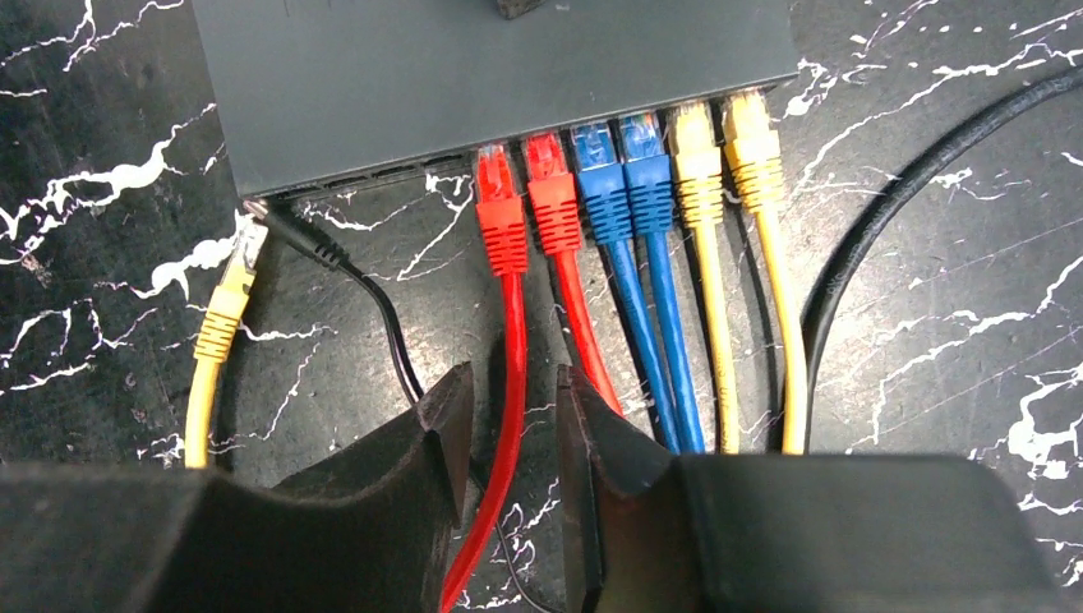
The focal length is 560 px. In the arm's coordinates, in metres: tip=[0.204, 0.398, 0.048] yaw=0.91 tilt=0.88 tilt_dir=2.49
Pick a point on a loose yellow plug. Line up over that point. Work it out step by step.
Loose yellow plug: at (230, 300)
Spot straight below the gripper: (516, 370)
Error right in the image ~ -0.084 m
Error up in the image ~ 0.022 m
Image right, in the arm's axes = (cos(yaw), sin(yaw)) = (cos(0.91), sin(0.91)) = (0.614, 0.790)
Image up, in the arm's axes = (-sin(yaw), cos(yaw)) = (-0.790, 0.614)
Move = error right * image right + error up * image up = -0.084 * (0.614, 0.790) + 0.022 * (-0.790, 0.614) = (-0.069, -0.053) m
Target = tip + move = (0.204, 0.398) + (-0.069, -0.053) = (0.135, 0.345) m
Length of the move = sqrt((-0.069)**2 + (-0.053)**2) = 0.087 m
Lined up already (within 0.02 m)? 0.087 >= 0.02, so no
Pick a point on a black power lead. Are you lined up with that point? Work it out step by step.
Black power lead: at (339, 256)
Spot straight below the gripper: (516, 370)
Error right in the image ~ -0.055 m
Error up in the image ~ 0.035 m
Image right, in the arm's axes = (cos(yaw), sin(yaw)) = (cos(0.91), sin(0.91)) = (0.614, 0.790)
Image up, in the arm's axes = (-sin(yaw), cos(yaw)) = (-0.790, 0.614)
Move = error right * image right + error up * image up = -0.055 * (0.614, 0.790) + 0.035 * (-0.790, 0.614) = (-0.061, -0.022) m
Target = tip + move = (0.204, 0.398) + (-0.061, -0.022) = (0.143, 0.376) m
Length of the move = sqrt((-0.061)**2 + (-0.022)**2) = 0.065 m
Lined up (within 0.02 m)? 0.065 >= 0.02, so no
